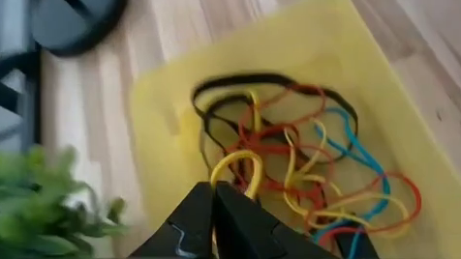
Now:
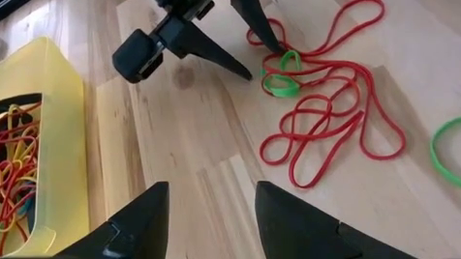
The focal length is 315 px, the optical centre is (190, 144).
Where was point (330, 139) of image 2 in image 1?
out of view
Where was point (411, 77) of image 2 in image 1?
out of view
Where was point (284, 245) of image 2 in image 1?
on the gripper
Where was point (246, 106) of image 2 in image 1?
out of view
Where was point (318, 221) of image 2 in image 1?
on the gripper
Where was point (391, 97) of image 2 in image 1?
out of view
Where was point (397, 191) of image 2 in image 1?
out of view
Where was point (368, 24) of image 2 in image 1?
out of view
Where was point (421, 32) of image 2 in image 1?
out of view
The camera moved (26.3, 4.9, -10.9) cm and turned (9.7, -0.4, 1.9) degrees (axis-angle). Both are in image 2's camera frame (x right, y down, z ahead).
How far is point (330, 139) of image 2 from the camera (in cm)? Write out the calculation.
Match in image 1: out of view, so can't triangulate
Depth ≈ 21.9 cm
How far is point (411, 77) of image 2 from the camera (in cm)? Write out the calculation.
Match in image 1: out of view, so can't triangulate
Depth ≈ 21.5 cm
